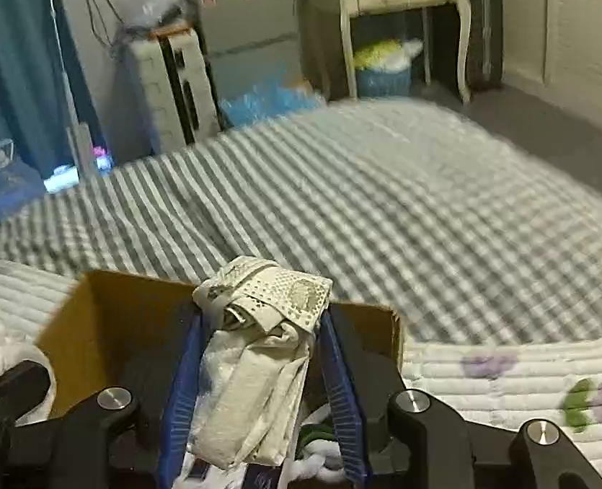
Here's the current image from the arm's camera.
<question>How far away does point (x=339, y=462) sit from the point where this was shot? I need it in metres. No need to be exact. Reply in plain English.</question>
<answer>Close to 0.3 m.</answer>
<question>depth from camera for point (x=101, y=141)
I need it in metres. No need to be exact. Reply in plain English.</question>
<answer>I'd say 2.0 m.</answer>
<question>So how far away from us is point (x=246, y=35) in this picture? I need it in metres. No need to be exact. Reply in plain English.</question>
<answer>Its depth is about 1.6 m.</answer>
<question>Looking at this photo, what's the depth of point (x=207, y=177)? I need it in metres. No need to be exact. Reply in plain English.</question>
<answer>That's 0.6 m.</answer>
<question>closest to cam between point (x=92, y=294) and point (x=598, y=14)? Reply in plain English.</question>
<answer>Point (x=92, y=294) sits closer.</answer>
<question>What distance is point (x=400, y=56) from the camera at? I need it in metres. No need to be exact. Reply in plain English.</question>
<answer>Roughly 2.0 m from the viewpoint.</answer>
